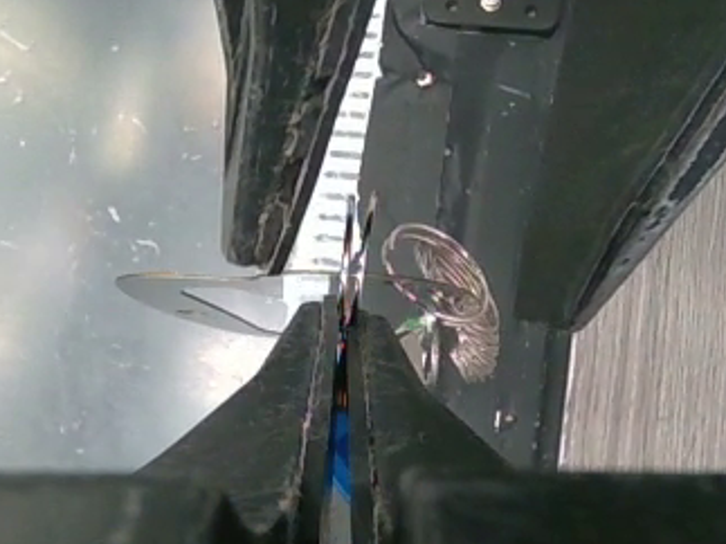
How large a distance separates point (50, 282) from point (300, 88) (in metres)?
0.39

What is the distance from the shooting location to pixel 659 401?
0.41 metres

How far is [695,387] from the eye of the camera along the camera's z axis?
40.7 centimetres

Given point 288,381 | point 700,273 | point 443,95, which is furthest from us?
point 443,95

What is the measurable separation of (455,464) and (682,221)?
0.37m

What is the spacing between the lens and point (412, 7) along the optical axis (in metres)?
0.45

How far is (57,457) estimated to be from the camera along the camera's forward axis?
1.471 ft

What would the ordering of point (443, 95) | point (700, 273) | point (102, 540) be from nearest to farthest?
point (102, 540), point (700, 273), point (443, 95)

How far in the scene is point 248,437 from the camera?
9.0 centimetres

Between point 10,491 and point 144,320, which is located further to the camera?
point 144,320

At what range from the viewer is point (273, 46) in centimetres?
9.7

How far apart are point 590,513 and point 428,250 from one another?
15.76 inches

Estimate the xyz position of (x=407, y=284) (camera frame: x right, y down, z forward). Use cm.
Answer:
(2.2, 0.6, 43.2)

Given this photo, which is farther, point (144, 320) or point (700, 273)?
point (144, 320)

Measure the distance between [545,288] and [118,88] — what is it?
383 millimetres

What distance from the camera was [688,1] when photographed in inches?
4.22

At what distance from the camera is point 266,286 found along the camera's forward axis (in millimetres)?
441

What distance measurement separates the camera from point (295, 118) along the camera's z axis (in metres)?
0.10

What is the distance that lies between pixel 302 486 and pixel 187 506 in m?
0.04

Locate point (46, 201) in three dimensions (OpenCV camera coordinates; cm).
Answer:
(-16.9, -3.8, 46.6)

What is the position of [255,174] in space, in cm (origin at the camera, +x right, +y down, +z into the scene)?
(-1.4, -1.2, 11.1)

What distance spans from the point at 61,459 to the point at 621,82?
39.6cm

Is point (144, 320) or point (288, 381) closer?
point (288, 381)
